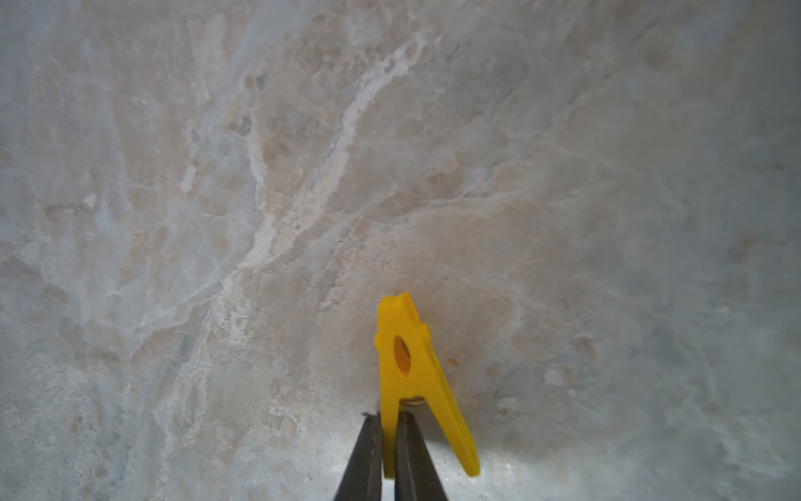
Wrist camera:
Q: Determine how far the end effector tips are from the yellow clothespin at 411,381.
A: 2.2 centimeters
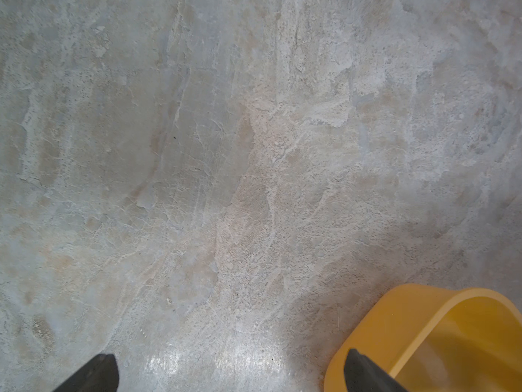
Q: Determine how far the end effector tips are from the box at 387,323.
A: 15.7 centimeters
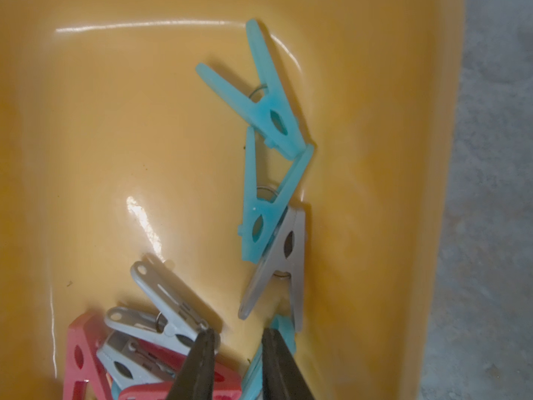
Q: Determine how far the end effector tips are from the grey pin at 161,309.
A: 4.3 centimeters
